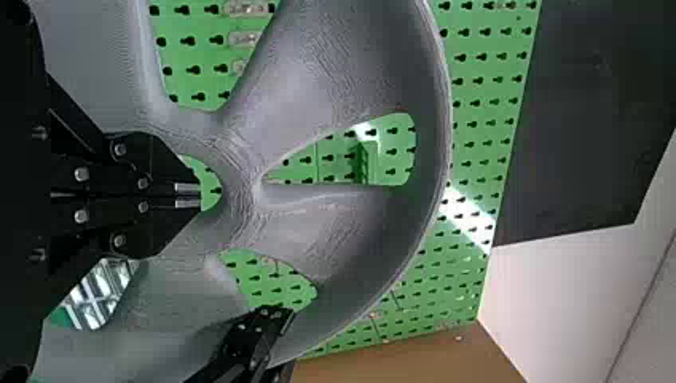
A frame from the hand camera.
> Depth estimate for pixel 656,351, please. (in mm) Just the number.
1414
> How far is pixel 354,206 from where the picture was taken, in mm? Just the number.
223
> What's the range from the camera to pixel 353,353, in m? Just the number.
1.061
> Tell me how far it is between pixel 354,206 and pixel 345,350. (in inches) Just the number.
37.9
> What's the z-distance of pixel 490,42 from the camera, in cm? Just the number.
73.3
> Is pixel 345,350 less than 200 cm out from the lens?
Yep.
